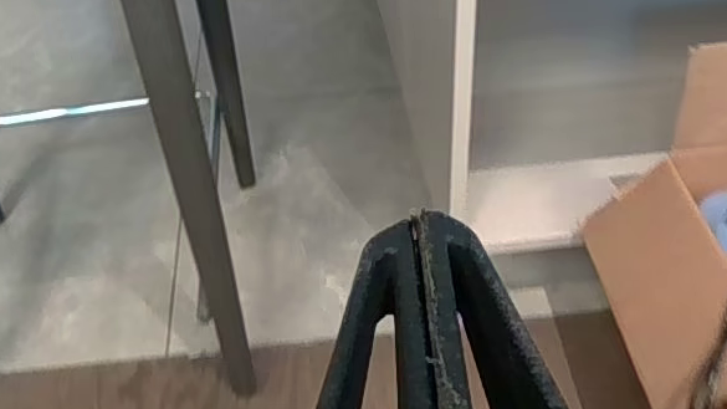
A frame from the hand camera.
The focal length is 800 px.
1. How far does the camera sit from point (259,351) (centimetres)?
About 105.0 cm
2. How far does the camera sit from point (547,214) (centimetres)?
About 103.9 cm
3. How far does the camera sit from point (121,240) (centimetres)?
About 124.6 cm
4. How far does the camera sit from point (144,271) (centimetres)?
About 118.5 cm
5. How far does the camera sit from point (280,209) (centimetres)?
About 129.2 cm
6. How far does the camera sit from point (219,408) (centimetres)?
About 97.7 cm
